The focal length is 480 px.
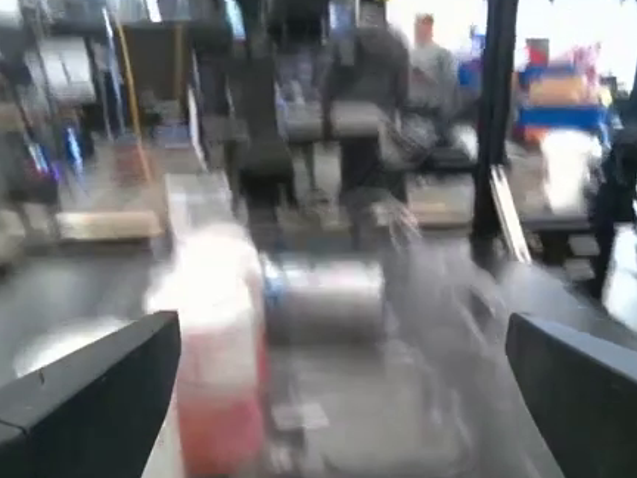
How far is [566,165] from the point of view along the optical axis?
392.6 cm

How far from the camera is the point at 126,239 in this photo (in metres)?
0.765

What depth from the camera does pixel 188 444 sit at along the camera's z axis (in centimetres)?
27.5

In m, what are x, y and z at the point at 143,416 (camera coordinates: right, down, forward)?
(-0.032, 0.032, 0.086)

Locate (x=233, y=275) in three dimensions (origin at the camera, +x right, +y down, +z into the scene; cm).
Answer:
(-5.4, 2.3, 30.1)

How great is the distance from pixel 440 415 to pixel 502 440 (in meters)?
0.045

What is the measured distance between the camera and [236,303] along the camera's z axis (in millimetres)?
278

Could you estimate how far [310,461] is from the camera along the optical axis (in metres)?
0.304

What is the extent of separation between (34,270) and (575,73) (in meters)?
4.106

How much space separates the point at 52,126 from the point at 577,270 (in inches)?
130.72

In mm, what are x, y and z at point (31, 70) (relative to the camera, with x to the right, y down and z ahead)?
(-1840, -1082, 3028)

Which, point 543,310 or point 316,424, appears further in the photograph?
point 543,310

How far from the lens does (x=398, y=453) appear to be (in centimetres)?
31.3

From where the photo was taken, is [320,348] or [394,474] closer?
[394,474]

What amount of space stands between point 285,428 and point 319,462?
0.041 m

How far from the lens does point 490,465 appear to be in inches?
11.92

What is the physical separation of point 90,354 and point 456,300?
0.504 metres

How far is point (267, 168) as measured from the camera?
0.692 m

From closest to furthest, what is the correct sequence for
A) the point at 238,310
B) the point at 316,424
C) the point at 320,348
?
the point at 238,310
the point at 316,424
the point at 320,348

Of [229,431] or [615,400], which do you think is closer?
[615,400]

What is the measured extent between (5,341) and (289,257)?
1.124 feet

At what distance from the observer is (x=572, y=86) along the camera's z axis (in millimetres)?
3744

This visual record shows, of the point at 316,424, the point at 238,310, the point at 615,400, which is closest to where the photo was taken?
the point at 615,400
